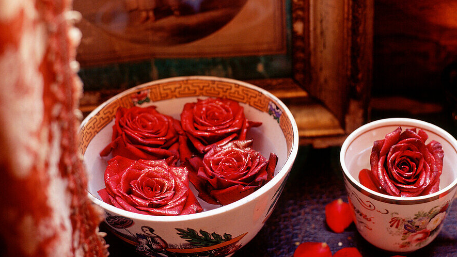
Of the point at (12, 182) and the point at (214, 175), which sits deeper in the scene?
The point at (214, 175) is the more distant one.
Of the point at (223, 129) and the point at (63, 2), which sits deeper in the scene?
The point at (223, 129) is the more distant one.
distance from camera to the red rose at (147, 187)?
About 42.2 cm from the camera.
